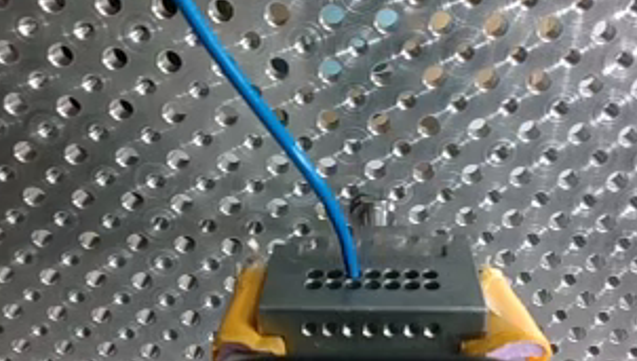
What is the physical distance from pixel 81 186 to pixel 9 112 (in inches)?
1.55

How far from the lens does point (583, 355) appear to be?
30.1 cm

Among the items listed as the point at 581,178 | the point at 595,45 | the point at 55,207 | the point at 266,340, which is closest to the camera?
the point at 266,340

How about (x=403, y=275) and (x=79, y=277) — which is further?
(x=79, y=277)

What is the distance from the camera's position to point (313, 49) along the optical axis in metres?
0.244

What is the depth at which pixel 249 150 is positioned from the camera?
26.4 centimetres

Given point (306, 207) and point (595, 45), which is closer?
point (595, 45)

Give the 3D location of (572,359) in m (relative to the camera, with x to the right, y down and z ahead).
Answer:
(0.125, 0.088, 0.303)

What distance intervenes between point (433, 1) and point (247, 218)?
119mm

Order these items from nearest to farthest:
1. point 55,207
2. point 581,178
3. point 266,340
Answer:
point 266,340 < point 581,178 < point 55,207

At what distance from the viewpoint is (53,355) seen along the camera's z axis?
319 mm

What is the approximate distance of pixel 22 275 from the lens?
0.298 meters

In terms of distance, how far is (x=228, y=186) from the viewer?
272mm

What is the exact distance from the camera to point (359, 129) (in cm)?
25.7

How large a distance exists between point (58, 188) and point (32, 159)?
15 millimetres

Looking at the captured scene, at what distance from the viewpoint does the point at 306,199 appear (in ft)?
0.898

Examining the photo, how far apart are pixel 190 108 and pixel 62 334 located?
13.6cm

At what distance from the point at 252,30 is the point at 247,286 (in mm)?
138

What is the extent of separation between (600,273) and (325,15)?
167 mm

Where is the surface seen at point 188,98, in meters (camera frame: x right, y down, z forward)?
(-0.051, -0.032, 0.255)

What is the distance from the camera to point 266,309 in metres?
0.115

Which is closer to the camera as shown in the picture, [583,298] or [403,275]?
[403,275]

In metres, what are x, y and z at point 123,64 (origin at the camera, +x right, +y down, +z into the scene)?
(-0.076, -0.045, 0.256)
